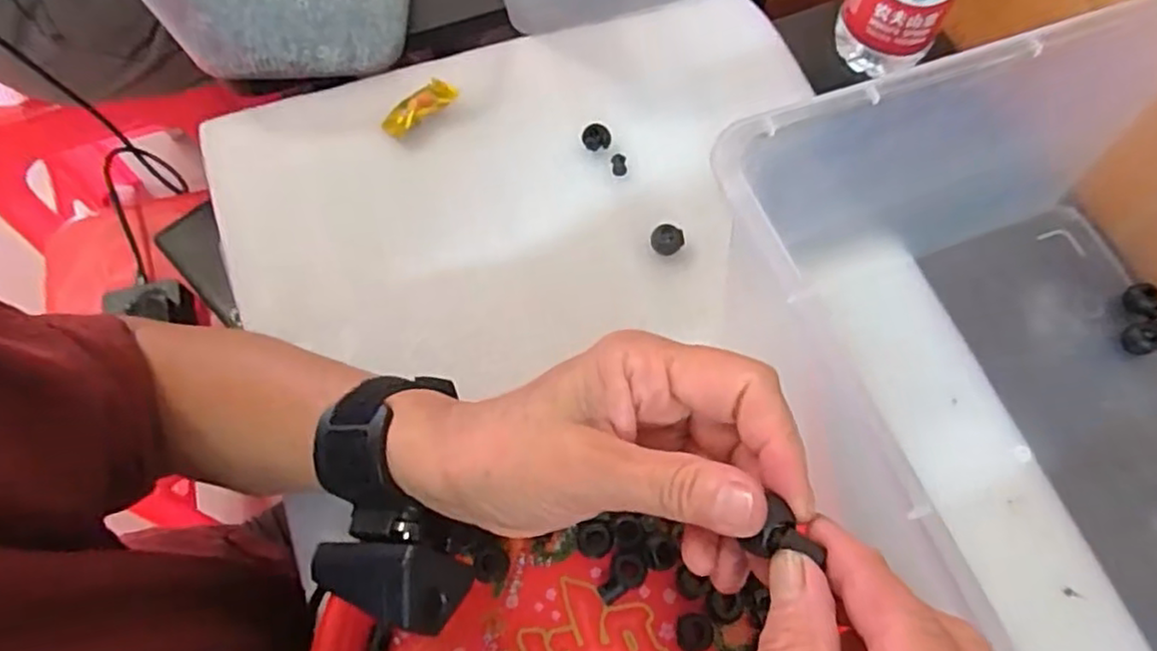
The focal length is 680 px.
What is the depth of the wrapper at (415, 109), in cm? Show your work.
Edges: (384, 132), (452, 85)
Actual span ~ 5.1 cm
Apparent span = sqrt((452 - 384)**2 + (132 - 85)**2) = 83 px
Depth = focal length * actual span / apparent span = 680 * 5.1 / 83 = 41.8 cm
